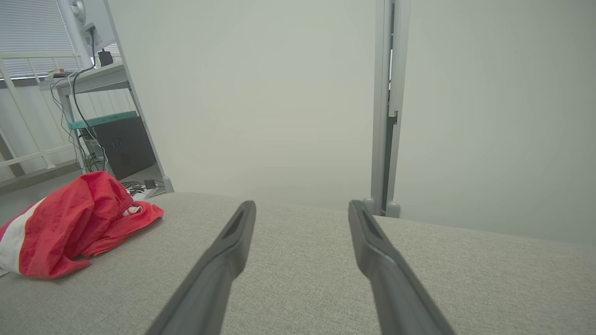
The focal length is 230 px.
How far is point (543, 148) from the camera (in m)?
0.483
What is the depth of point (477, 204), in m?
0.590
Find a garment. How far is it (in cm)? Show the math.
Position in the image: (70, 224)
Edges: (51, 193), (93, 256)
Size in the image = sqrt((93 - 51)^2 + (256 - 193)^2) = 76 px
Physical size ≈ 11.4 cm
Depth = focal length * physical size / size in the image = 230 * 11.4 / 76 = 34.5 cm
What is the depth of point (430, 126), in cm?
56.6
